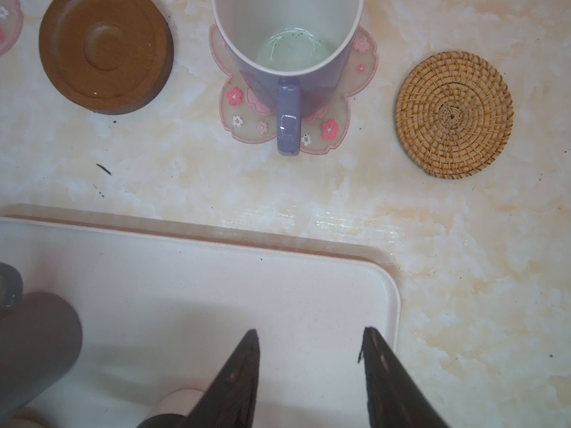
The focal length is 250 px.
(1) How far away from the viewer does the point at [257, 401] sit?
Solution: 0.227 m
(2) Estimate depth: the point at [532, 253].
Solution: 0.211 m
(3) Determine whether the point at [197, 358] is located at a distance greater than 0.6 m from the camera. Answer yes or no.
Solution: No
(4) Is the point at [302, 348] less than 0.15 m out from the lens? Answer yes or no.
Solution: No
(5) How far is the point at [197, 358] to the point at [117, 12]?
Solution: 0.294 m
